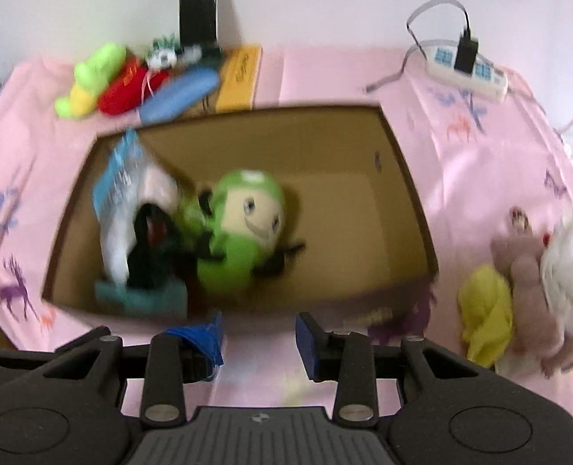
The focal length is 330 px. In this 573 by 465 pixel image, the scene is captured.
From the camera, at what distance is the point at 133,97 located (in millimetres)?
534

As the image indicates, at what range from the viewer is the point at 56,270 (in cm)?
24.8

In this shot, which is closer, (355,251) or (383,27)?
(355,251)

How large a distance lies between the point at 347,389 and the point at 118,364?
2.36 inches

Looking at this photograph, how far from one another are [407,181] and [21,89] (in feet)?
2.671

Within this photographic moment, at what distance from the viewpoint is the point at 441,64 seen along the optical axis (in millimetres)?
529

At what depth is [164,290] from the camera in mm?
266

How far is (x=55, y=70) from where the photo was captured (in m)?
0.583

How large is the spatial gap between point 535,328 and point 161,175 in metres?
0.414

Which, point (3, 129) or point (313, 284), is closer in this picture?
point (313, 284)

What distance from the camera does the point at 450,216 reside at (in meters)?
0.378

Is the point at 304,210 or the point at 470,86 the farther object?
the point at 470,86

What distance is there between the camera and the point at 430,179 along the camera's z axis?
1.344ft

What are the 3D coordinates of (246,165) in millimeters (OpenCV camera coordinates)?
(-48, -83, 401)

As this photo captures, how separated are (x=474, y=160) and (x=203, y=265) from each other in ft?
1.335

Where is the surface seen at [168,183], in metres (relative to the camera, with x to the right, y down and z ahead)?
(-0.135, -0.057, 0.361)

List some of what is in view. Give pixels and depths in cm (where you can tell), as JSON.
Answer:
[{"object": "clear-and-blue bag", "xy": [126, 187]}, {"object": "pink cloth", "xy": [333, 77], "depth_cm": 55.3}]

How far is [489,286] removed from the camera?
0.941ft
